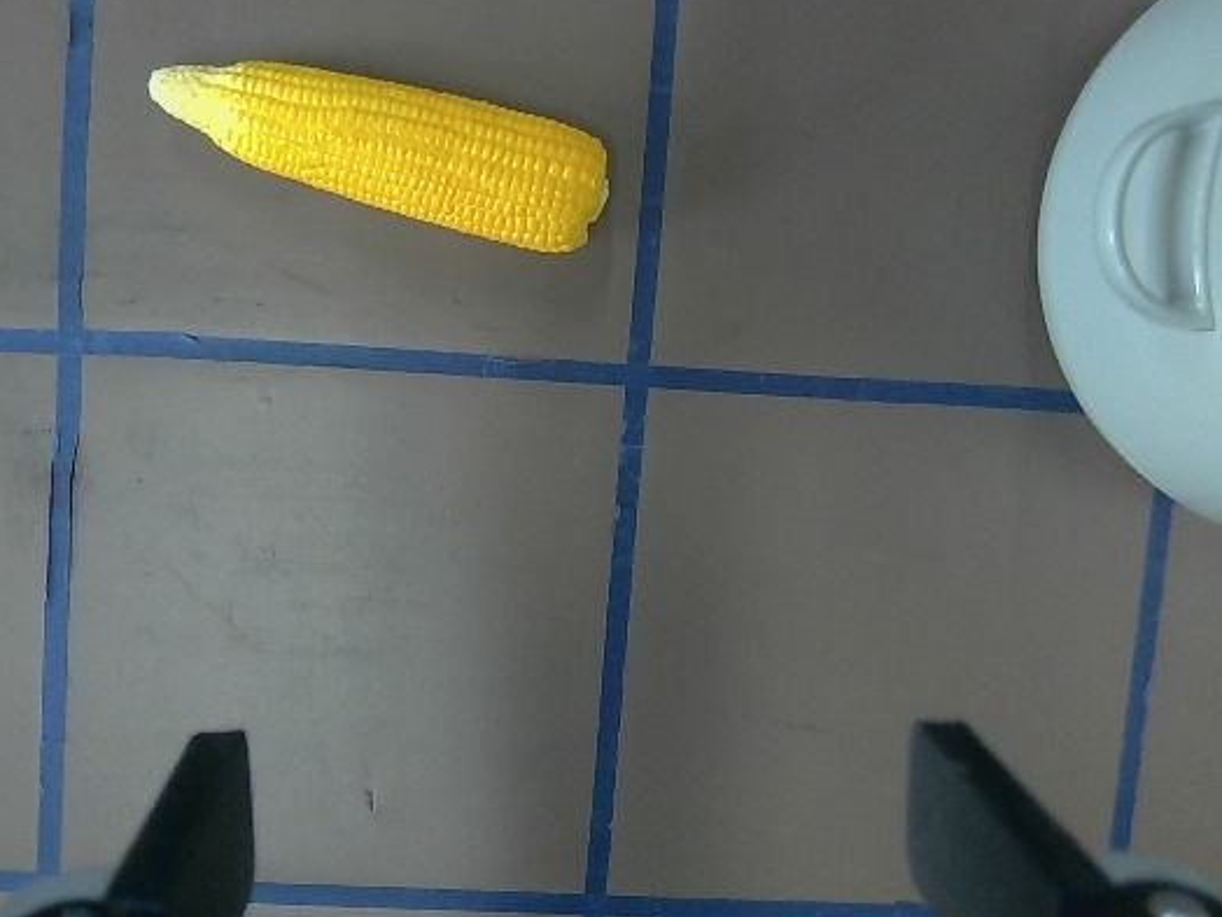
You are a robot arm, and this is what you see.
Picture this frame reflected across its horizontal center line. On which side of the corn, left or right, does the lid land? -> right
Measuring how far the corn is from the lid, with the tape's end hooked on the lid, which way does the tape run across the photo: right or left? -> left
